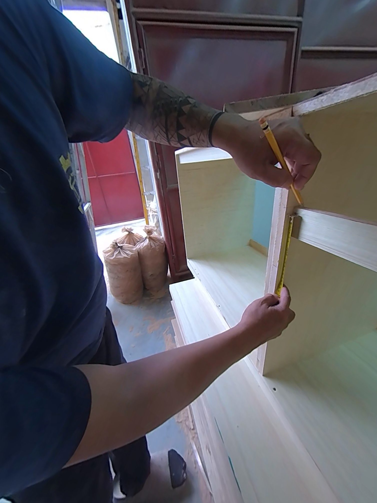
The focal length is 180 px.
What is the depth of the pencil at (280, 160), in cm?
26.8
